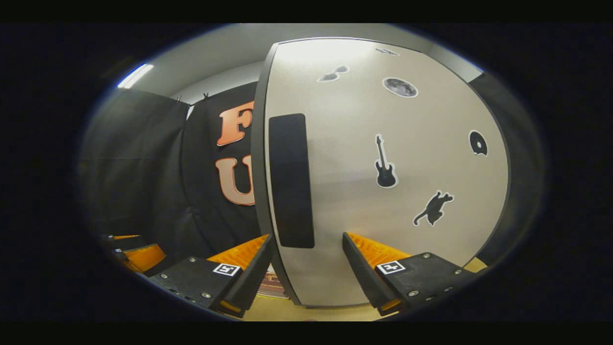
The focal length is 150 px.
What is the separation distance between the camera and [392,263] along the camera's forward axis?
0.063m

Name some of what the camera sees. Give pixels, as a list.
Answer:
- pale door (383, 192)
- handle (290, 180)

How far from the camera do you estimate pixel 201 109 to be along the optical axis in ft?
1.498

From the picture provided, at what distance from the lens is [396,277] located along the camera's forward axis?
46 millimetres

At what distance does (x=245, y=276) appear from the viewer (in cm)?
6.3

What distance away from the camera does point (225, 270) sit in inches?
2.31

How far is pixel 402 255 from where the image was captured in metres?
0.074

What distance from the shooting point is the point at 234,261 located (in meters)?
0.079

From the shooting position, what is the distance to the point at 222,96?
459 millimetres
